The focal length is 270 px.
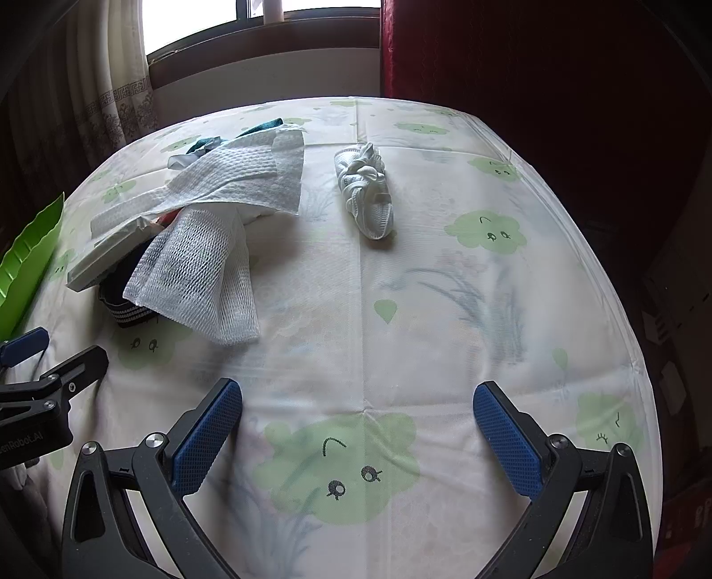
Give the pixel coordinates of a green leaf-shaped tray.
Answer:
(27, 267)

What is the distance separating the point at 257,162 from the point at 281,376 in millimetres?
126

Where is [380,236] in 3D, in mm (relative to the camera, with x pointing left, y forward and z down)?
(-14, 157, -39)

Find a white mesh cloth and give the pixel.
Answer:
[200,276]

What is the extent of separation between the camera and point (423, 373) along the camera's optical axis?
0.116 m

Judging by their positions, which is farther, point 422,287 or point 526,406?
point 422,287

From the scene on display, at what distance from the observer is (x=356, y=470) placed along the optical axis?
91 mm

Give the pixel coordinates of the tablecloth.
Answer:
(401, 321)

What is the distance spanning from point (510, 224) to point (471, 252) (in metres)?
0.055

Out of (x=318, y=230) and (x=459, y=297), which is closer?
(x=459, y=297)

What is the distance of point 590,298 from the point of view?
140 millimetres

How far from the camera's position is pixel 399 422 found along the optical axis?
0.337 feet

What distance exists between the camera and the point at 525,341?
4.87 inches

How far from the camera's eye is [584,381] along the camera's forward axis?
0.353ft

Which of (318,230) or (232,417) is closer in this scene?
(232,417)

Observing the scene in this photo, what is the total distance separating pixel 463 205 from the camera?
0.190m

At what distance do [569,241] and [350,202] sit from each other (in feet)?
0.591

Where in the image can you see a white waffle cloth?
[240,183]

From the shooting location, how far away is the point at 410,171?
0.217 meters

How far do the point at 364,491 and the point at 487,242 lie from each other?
16.1cm

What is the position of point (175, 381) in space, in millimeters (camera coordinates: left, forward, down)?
(89, 108, 38)
